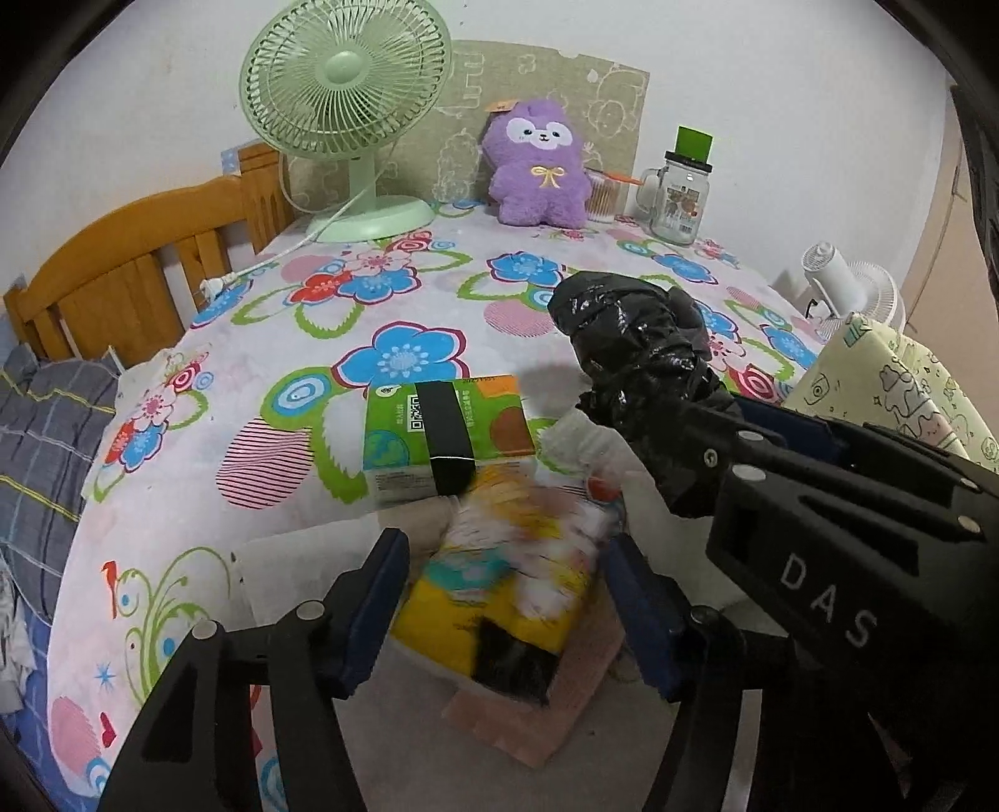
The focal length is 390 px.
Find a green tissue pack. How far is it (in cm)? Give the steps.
Position in the image: (437, 431)
Edges: (363, 447), (528, 429)
Span in pixels = sqrt((528 - 363)^2 + (447 - 429)^2) = 166 px
Physical span ≈ 7.1 cm
Distance from the camera = focal length * physical span / span in pixels = 390 * 7.1 / 166 = 16.7 cm
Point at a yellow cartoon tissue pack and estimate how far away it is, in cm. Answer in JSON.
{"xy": [519, 569], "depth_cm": 10.7}
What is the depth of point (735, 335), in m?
0.30
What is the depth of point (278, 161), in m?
0.39
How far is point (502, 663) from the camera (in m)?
0.09
